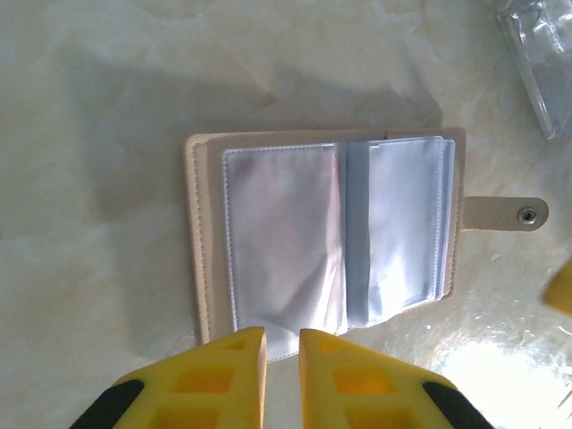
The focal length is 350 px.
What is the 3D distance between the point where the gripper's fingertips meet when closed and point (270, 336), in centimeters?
6.8

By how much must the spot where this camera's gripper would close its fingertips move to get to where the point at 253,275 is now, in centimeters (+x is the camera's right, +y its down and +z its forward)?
(-1.2, -0.9, 5.7)

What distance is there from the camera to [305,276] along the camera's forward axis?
0.162 meters

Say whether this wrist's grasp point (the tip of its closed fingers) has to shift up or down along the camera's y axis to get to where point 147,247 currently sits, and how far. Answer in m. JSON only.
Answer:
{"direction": "up", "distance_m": 0.023}

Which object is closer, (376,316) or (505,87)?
(376,316)

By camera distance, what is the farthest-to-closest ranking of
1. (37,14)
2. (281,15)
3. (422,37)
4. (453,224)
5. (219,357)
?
(453,224) → (422,37) → (281,15) → (37,14) → (219,357)

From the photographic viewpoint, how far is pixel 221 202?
14.2cm

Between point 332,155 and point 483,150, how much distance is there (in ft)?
0.386

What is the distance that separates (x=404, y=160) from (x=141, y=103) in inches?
4.89

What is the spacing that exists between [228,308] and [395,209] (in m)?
0.096

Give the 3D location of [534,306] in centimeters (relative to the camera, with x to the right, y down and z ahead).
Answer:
(20.7, 7.2, 28.3)

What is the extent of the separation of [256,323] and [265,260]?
0.094 feet

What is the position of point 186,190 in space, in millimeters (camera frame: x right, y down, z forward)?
(-37, -10, 138)

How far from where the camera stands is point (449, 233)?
0.207 metres

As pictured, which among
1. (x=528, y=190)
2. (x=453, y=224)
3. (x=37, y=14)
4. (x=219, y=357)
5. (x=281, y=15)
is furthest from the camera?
(x=528, y=190)

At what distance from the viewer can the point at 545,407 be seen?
32.7 cm

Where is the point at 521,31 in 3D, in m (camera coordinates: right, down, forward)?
(0.149, -0.115, 0.215)

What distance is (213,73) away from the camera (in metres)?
0.135

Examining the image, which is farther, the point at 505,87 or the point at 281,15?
the point at 505,87

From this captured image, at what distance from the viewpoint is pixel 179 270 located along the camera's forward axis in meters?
0.142

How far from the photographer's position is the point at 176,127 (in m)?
0.132

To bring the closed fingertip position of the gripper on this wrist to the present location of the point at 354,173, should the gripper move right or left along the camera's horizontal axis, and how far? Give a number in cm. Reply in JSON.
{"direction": "right", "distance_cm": 3.5}

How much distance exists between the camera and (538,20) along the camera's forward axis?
22.1cm

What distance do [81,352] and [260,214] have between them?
0.281 ft

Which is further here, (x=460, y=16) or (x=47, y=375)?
(x=460, y=16)

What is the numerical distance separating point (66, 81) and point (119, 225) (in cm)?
5.1

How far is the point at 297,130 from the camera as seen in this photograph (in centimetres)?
15.5
